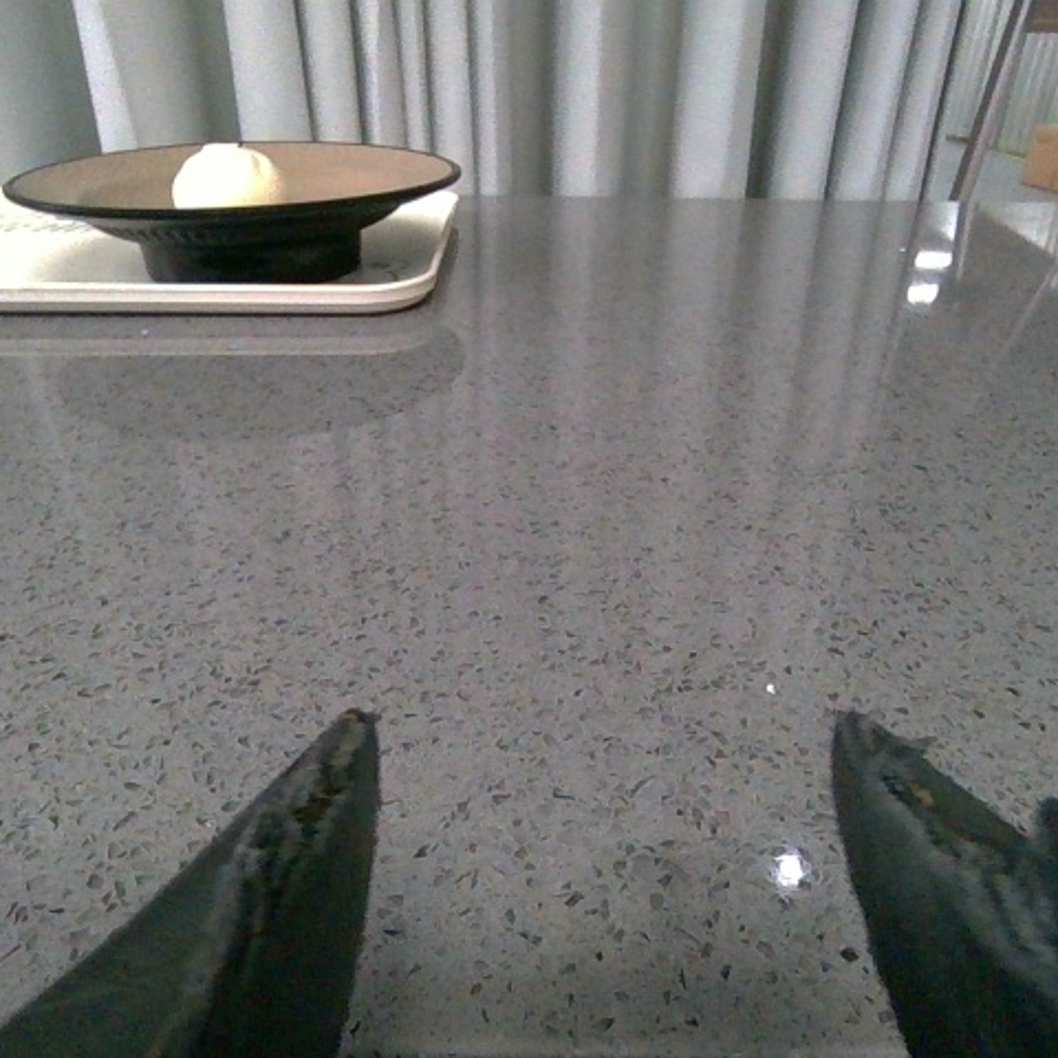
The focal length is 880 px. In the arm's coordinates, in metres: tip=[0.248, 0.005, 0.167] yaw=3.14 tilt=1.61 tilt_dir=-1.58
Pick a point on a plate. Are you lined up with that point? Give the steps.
Plate: pixel (274, 232)
Going straight down, the gripper lands at: (582, 1010)
Offset right in the picture ≈ -0.120 m
Offset up in the picture ≈ 0.343 m
Picture right, in the arm's axes = (cos(yaw), sin(yaw)) = (cos(3.14), sin(3.14)) = (-1.000, 0.002)
Picture up, in the arm's axes = (-sin(yaw), cos(yaw)) = (-0.002, -1.000)
Move = offset right × picture right + offset up × picture up = -0.120 × (-1.000, 0.002) + 0.343 × (-0.002, -1.000) = (0.119, -0.343) m
Target = tip + move = (0.248, 0.005) + (0.119, -0.343) = (0.367, -0.338) m
Length of the move = √(0.119² + (-0.343)²) = 0.363 m
Lined up (within 0.02 m)? 0.363 ≥ 0.02, so no
